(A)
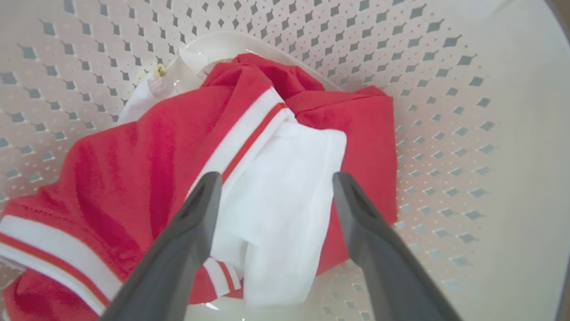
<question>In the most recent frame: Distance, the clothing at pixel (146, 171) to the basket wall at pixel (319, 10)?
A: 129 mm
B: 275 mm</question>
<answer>A</answer>
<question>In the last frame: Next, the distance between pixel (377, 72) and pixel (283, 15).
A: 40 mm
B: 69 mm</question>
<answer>B</answer>
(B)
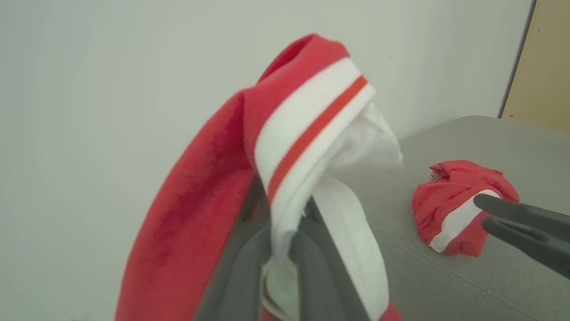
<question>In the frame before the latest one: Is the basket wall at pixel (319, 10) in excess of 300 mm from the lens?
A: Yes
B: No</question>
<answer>B</answer>
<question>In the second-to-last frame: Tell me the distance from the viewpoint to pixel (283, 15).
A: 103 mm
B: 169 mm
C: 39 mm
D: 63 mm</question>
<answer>B</answer>
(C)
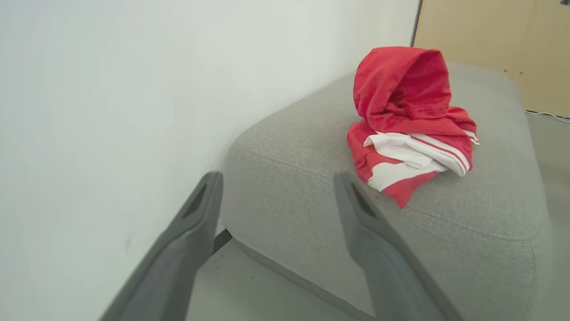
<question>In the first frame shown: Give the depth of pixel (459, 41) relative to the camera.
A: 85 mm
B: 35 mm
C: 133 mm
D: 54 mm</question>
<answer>C</answer>
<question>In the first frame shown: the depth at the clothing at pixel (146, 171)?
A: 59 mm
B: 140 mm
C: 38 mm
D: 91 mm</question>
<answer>B</answer>
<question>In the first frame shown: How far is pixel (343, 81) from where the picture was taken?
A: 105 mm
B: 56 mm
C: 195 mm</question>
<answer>C</answer>
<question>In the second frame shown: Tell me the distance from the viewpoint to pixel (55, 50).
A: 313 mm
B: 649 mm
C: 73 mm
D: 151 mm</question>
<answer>A</answer>
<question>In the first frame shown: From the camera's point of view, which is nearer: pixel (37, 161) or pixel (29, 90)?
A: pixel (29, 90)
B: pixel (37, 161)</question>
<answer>A</answer>
